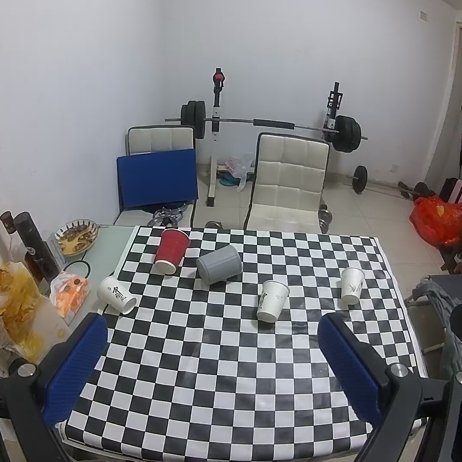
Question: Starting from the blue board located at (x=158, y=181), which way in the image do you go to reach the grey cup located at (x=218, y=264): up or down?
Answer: down

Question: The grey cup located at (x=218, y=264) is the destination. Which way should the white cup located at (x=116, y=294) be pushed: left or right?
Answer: right

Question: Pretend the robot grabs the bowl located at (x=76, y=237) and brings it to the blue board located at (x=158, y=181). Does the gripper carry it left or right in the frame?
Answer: right

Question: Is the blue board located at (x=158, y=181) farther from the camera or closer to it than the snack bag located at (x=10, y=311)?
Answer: farther

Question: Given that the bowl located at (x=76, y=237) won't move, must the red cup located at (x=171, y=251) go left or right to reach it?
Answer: left

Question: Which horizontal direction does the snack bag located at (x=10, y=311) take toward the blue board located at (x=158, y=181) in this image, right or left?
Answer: right

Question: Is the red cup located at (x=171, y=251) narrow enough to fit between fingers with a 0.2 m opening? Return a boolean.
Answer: true

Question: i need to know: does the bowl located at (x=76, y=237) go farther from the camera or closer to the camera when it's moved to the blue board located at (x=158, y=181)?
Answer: farther

